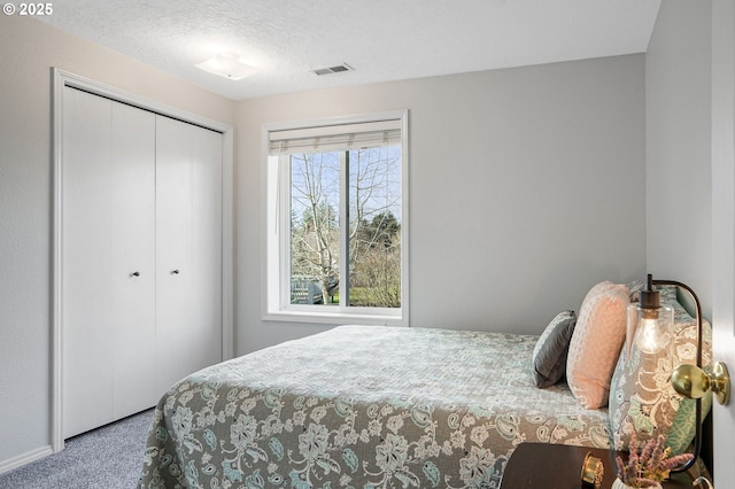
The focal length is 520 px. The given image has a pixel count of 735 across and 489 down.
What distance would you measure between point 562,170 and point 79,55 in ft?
10.4

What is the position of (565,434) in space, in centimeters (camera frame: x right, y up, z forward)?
(62, -60, 164)

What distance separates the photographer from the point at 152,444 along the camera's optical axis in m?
2.10

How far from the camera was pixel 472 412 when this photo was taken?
5.80 ft

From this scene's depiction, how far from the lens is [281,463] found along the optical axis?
1.90 meters

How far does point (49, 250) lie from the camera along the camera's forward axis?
9.81 ft

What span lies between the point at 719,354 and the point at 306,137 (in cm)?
376

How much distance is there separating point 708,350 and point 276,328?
11.0 ft

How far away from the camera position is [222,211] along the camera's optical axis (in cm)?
439

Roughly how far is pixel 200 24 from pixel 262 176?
1.56 metres

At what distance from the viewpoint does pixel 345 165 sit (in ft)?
14.2

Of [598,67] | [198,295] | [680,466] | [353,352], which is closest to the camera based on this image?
[680,466]

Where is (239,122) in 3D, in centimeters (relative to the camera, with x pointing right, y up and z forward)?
(-110, 105, 448)

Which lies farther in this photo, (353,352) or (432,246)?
(432,246)

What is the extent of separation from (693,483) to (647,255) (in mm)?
2354

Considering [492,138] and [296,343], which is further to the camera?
[492,138]

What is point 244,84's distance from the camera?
160 inches

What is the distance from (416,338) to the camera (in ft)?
10.6

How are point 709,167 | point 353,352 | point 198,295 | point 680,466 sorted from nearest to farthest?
point 680,466 < point 709,167 < point 353,352 < point 198,295

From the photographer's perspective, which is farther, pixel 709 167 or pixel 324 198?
pixel 324 198

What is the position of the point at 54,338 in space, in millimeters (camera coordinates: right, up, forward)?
(-1796, -537, 2990)

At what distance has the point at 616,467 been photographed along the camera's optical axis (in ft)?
4.45

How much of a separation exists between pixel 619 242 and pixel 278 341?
8.82 feet
